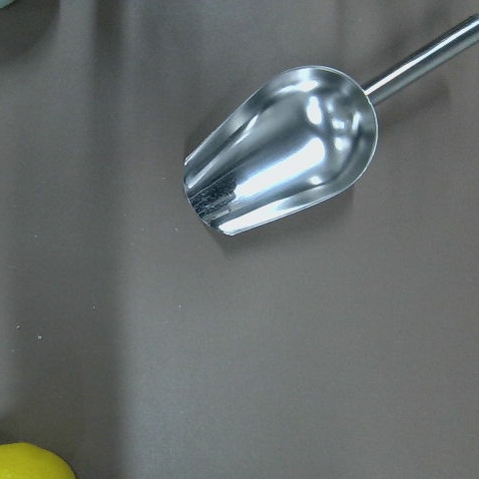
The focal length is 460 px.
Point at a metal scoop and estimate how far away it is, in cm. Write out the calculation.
Position in the image: (297, 144)
Opposite edges: (315, 65), (366, 166)
Apparent size = √((366 − 315)² + (166 − 65)²) = 113 px
Real size ≈ 8.3 cm
Distance = focal length × real size / apparent size = 460 × 8.3 / 113 = 33.8 cm
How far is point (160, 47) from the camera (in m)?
0.374
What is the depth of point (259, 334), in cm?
37.4
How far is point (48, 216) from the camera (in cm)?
37.7
